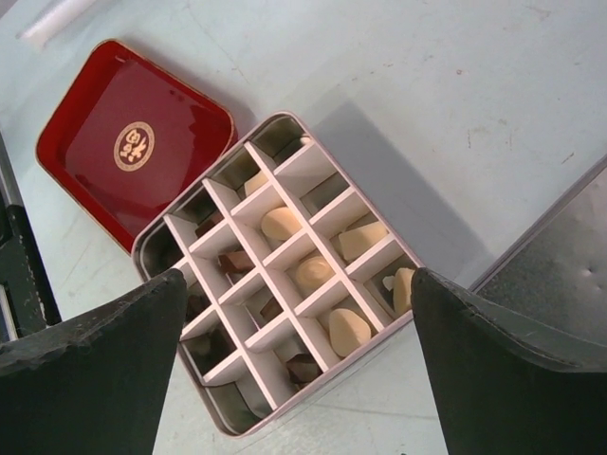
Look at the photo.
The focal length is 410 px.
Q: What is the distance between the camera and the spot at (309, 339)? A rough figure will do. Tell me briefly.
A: Approximately 274 millimetres.
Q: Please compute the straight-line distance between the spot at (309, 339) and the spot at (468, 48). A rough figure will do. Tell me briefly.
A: approx 259 millimetres
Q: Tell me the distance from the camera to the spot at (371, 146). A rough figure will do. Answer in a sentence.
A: The camera is 341 millimetres from the spot at (371, 146).
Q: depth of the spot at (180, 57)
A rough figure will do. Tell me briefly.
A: Approximately 441 millimetres.
